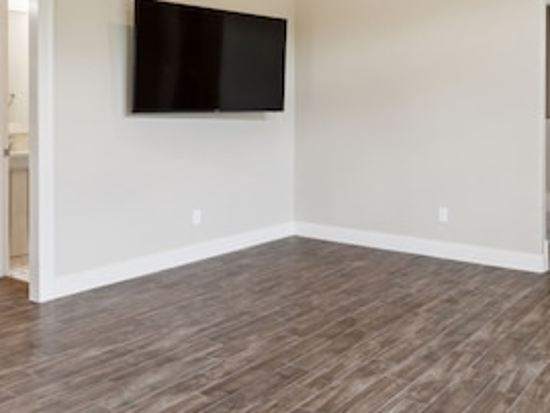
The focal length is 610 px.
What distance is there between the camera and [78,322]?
12.5 feet

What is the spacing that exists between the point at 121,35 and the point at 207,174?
52.0 inches

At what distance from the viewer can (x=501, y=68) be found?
4.42 metres

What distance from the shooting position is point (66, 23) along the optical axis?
406 cm

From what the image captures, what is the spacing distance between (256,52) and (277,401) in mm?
3150

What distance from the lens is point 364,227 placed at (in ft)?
18.0

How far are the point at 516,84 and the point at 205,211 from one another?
8.80ft

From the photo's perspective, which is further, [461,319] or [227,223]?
[227,223]

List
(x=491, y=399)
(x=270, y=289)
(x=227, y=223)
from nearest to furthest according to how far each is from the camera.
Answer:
1. (x=491, y=399)
2. (x=270, y=289)
3. (x=227, y=223)

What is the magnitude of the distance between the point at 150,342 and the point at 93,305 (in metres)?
0.79

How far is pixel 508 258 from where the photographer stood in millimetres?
4610

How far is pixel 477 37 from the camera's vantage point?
4.52 meters

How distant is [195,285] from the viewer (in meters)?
4.46

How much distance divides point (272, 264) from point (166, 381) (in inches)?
80.0

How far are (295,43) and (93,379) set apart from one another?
369 cm

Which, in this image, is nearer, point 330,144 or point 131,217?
point 131,217

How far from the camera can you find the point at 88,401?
2853 mm

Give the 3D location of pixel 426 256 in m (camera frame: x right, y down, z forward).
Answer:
(1.28, 0.40, 5.03)

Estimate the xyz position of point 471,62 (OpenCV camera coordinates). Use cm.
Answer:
(158, -115, 459)

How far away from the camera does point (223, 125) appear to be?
5.18 metres

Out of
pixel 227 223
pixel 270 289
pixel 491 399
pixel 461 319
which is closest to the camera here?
pixel 491 399

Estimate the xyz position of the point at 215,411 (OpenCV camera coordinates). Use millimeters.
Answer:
(-223, 825, 2704)
